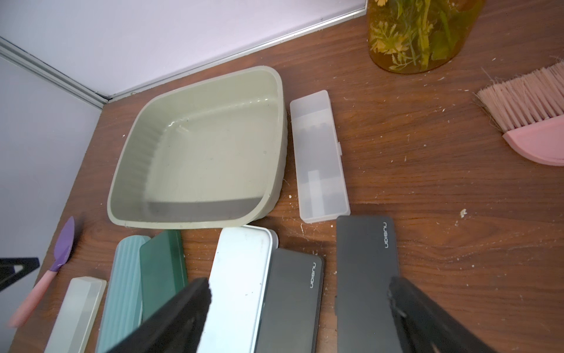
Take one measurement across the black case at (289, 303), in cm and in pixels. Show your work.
Real size ≈ 7.1 cm
Edge pixels: (264, 300), (320, 307)
Size in the image = √((320 - 264)² + (307 - 300)²) = 56 px
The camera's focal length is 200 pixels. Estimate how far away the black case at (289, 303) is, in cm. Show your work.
Depth = focal length × real size / size in the image = 200 × 7.1 / 56 = 25.4 cm
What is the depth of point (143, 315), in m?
0.320
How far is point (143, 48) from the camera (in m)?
0.512
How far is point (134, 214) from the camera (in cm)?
39.1
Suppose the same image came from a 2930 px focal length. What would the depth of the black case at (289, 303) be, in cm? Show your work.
Depth = focal length × real size / size in the image = 2930 × 7.1 / 56 = 371.5 cm
